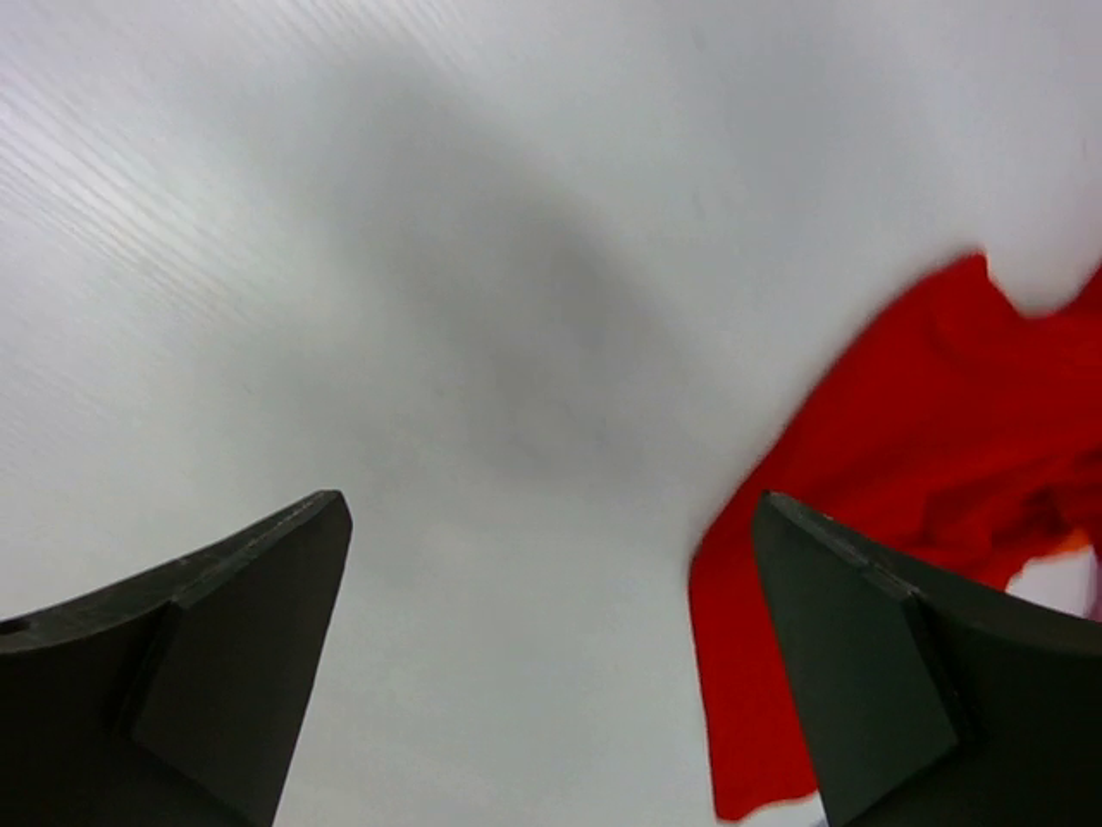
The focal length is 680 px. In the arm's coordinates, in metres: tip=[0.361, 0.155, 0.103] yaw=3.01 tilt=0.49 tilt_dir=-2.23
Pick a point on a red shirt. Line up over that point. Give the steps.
Red shirt: at (930, 448)
Going straight down, the gripper lands at: (475, 354)
Offset right in the image ≈ 0.176 m
Offset up in the image ≈ -0.048 m
Image right, in the arm's axes = (cos(yaw), sin(yaw)) = (cos(3.01), sin(3.01)) = (-0.991, 0.131)
Image up, in the arm's axes = (-sin(yaw), cos(yaw)) = (-0.131, -0.991)
Move = offset right * image right + offset up * image up = 0.176 * (-0.991, 0.131) + (-0.048) * (-0.131, -0.991) = (-0.168, 0.071) m
Goal = tip + move = (0.361, 0.155) + (-0.168, 0.071) = (0.193, 0.226) m
Length of the move = sqrt((-0.168)^2 + 0.071^2) = 0.182 m
Already lined up (within 0.02 m)? 0.182 >= 0.02, so no
